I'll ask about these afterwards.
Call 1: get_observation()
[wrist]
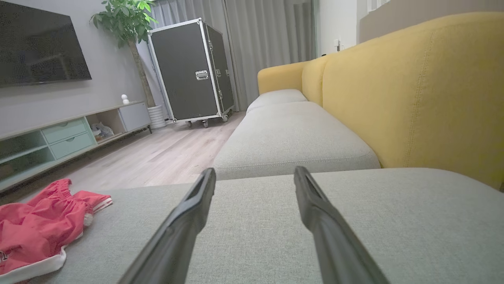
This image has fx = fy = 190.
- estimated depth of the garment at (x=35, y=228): 0.29 m.
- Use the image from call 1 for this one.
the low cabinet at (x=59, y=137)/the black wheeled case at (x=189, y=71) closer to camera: The low cabinet.
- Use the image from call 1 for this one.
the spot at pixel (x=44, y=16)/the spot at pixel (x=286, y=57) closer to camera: The spot at pixel (x=44, y=16).
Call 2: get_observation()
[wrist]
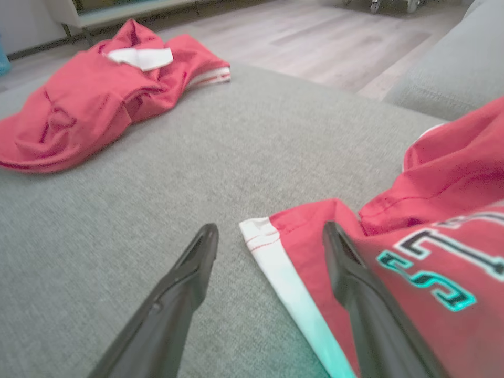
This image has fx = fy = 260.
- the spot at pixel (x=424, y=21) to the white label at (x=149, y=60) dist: 2.43 m.
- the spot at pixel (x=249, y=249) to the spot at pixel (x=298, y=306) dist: 0.04 m.
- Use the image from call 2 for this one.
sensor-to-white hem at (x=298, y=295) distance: 0.12 m.
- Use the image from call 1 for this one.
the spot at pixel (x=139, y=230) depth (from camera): 0.33 m.
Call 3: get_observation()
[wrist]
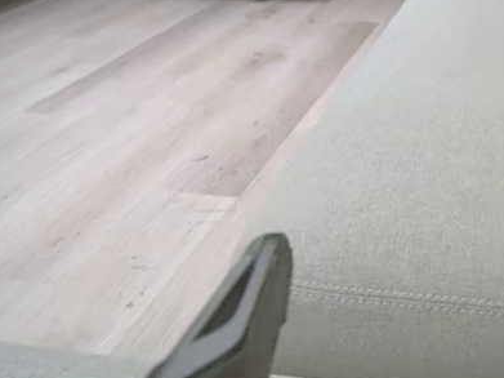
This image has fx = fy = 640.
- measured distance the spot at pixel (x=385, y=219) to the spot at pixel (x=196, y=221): 0.74 m.
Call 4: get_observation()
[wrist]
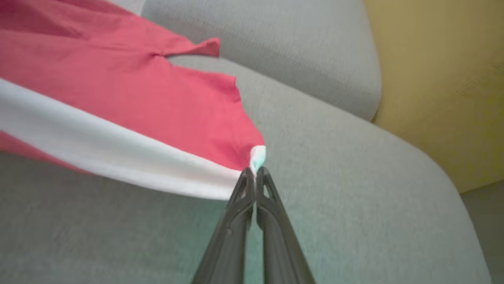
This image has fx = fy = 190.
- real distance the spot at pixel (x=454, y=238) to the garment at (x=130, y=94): 0.39 m.
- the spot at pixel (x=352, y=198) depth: 0.20 m.
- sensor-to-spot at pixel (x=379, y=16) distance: 0.63 m.
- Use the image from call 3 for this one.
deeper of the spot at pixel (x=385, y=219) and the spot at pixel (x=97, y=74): The spot at pixel (x=97, y=74).
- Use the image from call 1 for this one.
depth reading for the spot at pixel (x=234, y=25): 3.15 m.
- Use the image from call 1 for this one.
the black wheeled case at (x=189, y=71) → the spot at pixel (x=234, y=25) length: 1.38 m.
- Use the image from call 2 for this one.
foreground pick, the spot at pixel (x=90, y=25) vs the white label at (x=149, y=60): The white label at (x=149, y=60).
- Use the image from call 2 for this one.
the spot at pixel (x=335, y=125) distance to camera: 0.24 m.
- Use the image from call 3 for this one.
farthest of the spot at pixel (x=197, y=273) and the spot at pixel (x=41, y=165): The spot at pixel (x=41, y=165).
